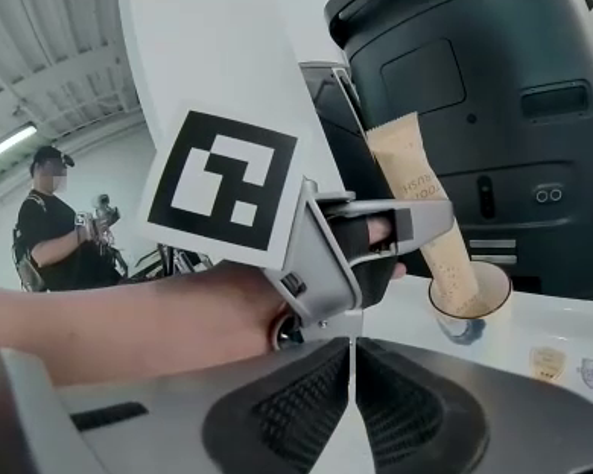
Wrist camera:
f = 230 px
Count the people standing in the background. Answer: One person
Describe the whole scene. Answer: A hand-held gripper's dark jaws point toward a white surface, where a long tan packet is in or over a cup. An arm with another gripper device and a black-and-white marker reaches across the view. Behind it are a large dark machine and, on the left, a person in dark clothes in a white-walled room.
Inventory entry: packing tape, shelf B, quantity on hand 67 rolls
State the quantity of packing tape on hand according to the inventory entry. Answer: 67 rolls
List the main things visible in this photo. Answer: There is a person in a cap, a forearm with a gripper device, a black-and-white square marker, a cup, a tan paper packet and a large dark machine.
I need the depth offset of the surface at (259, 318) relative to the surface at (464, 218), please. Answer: -266 millimetres
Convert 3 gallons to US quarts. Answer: 3 US gallons equals 12 US quarts.
